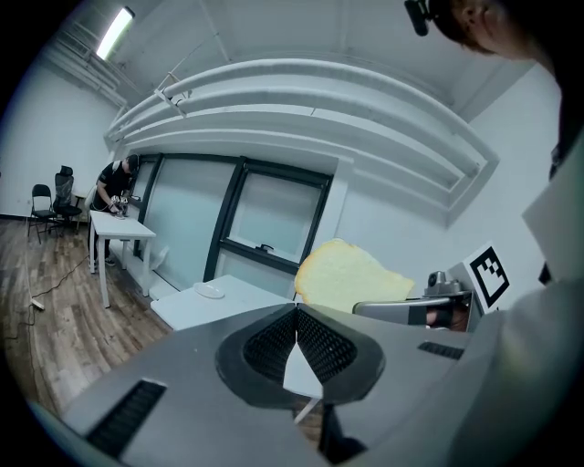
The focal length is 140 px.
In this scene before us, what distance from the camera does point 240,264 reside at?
130.6cm

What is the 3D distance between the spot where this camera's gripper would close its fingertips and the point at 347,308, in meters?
0.07

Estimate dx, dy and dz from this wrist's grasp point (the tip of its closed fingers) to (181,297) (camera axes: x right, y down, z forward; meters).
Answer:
(-0.535, 0.240, 0.395)

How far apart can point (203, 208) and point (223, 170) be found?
487mm

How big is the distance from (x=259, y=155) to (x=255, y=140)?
201 mm

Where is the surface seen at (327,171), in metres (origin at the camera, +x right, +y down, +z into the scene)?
(0.287, -0.557, 1.112)

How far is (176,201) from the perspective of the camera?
1.45 meters

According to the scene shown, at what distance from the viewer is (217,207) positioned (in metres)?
1.36

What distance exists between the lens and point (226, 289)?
2.445 ft

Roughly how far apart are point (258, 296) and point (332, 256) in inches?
29.90

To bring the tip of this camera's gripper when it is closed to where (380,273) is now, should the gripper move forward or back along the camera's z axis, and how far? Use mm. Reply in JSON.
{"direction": "forward", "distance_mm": 45}

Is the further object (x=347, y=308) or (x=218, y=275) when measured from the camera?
(x=218, y=275)

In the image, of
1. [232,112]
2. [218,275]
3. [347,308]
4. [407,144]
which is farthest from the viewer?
[218,275]

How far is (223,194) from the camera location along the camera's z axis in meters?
1.36

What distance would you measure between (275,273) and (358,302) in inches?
46.31

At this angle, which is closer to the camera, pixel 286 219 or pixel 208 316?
pixel 208 316

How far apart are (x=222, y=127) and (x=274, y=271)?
1.50m

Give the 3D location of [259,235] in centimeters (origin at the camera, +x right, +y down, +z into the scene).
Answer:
(-32.6, 0.6, 128.3)

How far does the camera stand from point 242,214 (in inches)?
51.60

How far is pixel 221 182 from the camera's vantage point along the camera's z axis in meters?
1.37

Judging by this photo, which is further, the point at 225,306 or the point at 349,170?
the point at 349,170

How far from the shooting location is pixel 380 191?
0.86 m

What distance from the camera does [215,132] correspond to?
1.03m

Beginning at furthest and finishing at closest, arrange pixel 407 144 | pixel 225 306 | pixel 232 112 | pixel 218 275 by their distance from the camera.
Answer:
pixel 218 275
pixel 232 112
pixel 407 144
pixel 225 306

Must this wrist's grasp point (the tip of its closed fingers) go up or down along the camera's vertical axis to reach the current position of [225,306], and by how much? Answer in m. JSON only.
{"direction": "down", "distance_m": 0.296}

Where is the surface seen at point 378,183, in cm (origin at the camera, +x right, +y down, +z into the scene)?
(60.4, -37.0, 86.5)

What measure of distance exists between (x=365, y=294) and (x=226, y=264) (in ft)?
4.70
